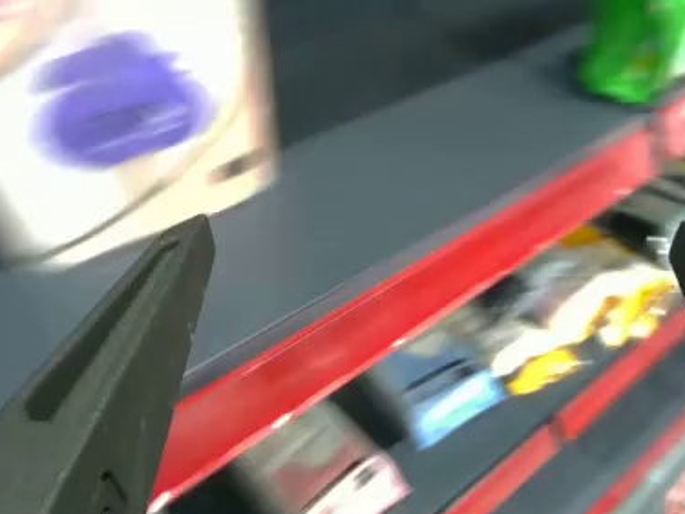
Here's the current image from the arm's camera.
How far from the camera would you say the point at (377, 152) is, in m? 0.427
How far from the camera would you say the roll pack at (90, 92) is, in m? 0.326
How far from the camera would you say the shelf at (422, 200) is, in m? 0.382
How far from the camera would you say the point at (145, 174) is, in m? 0.367
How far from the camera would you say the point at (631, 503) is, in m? 1.106
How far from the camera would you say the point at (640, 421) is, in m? 1.127
